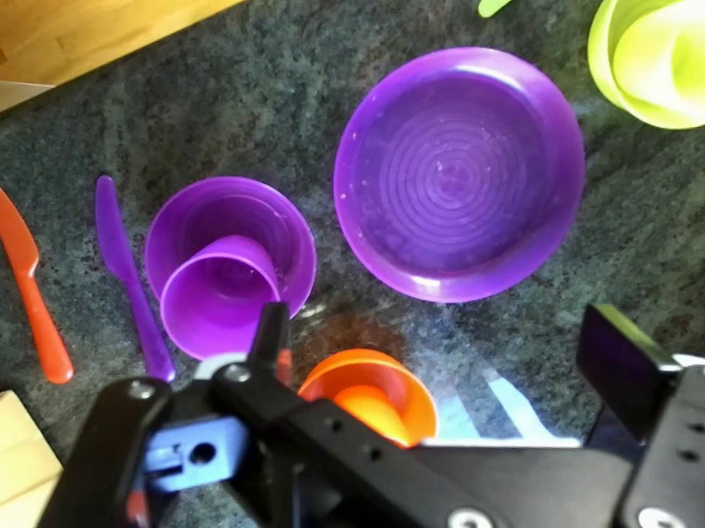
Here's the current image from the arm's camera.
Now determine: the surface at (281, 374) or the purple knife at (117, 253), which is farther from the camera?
the purple knife at (117, 253)
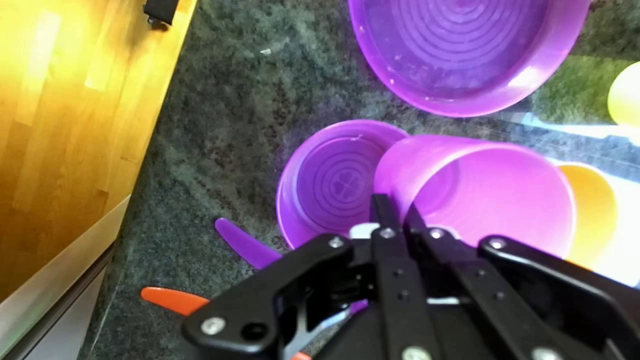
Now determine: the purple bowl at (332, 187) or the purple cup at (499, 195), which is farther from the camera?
the purple bowl
